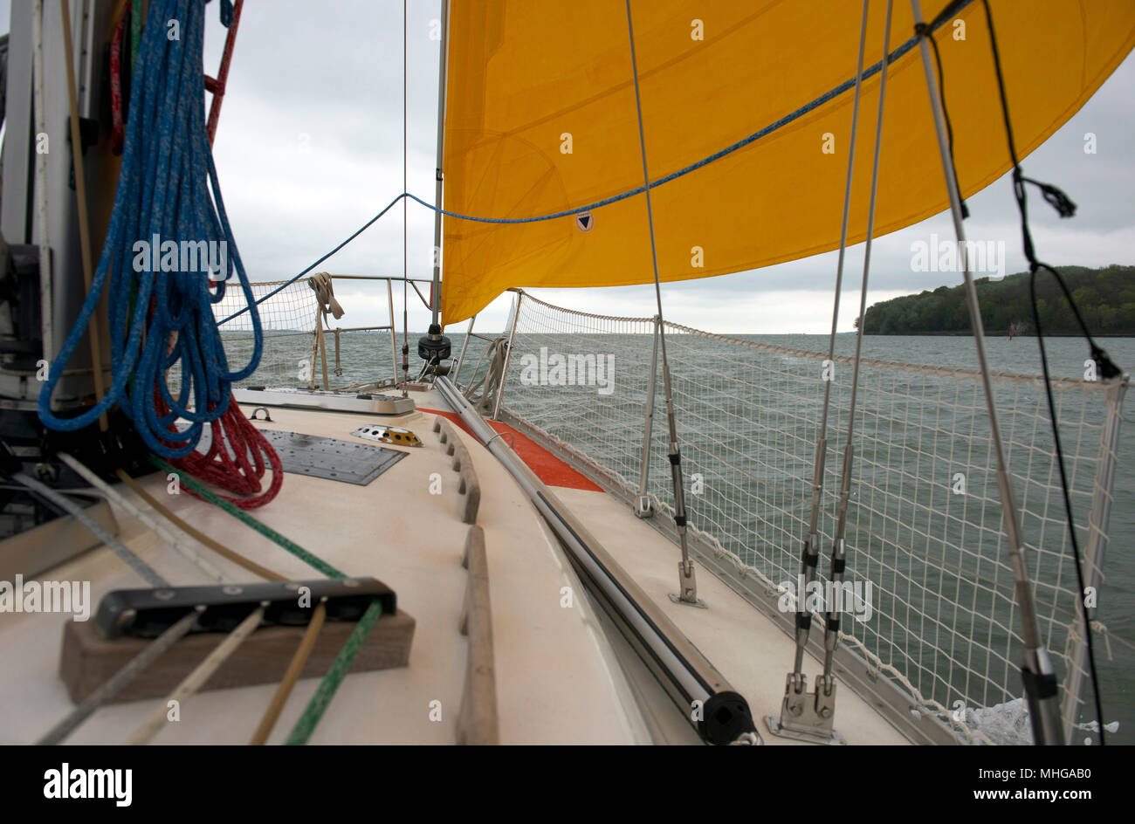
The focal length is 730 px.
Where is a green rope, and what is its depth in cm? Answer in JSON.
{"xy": [250, 521], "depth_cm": 87.4}
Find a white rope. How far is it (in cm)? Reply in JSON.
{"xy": [143, 518], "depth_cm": 80.1}
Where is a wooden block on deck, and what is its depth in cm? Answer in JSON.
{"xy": [237, 671], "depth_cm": 64.2}
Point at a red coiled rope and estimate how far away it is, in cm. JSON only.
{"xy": [233, 458], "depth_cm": 115.2}
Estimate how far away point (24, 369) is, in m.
0.931
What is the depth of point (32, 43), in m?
0.917
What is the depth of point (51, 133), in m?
0.913
